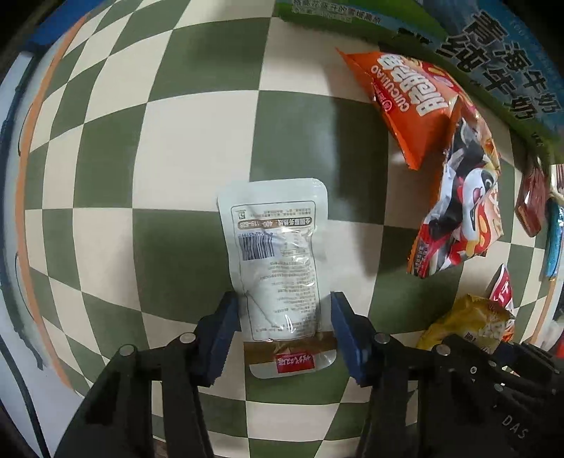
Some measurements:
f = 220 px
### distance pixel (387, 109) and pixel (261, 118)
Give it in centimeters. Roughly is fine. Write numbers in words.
six centimetres

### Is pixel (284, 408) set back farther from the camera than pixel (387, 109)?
yep

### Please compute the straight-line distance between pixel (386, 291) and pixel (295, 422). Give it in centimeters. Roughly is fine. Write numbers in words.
thirteen centimetres

